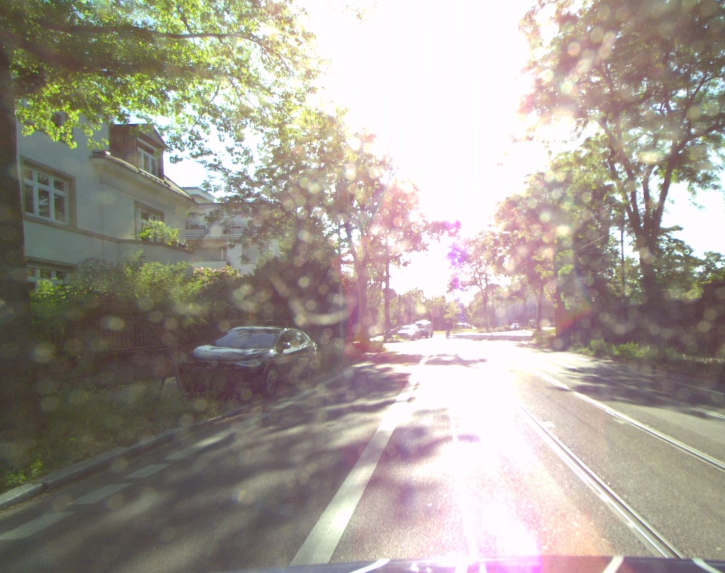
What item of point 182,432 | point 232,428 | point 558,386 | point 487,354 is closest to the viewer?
point 182,432

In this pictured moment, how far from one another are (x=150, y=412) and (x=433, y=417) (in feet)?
16.1

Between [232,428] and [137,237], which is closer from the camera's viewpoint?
[232,428]

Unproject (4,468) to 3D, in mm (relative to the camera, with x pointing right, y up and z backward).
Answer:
(-3779, -2031, -5849)

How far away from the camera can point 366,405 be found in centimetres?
971

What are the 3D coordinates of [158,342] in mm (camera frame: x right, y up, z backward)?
(-5670, -1708, -14921)

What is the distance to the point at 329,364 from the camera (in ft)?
55.7

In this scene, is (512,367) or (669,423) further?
(512,367)

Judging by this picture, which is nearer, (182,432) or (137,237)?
(182,432)

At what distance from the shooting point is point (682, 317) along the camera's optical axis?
56.1 ft

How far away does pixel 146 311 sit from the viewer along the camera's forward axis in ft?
51.2

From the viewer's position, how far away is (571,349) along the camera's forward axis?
74.1 ft

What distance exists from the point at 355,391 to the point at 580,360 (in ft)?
35.7

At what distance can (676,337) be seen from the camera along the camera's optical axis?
57.6 ft

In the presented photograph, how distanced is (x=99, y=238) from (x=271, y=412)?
13866 mm

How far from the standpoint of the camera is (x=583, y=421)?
6.81 m

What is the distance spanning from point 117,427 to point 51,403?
1005 mm

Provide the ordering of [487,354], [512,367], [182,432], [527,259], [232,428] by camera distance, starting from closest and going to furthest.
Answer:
[182,432], [232,428], [512,367], [487,354], [527,259]

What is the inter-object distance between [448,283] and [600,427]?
6559 centimetres

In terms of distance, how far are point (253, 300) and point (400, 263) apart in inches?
761

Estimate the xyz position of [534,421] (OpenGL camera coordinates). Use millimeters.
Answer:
(2897, -2256, -7038)

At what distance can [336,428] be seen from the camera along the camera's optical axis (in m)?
7.77

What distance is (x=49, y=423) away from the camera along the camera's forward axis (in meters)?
6.87
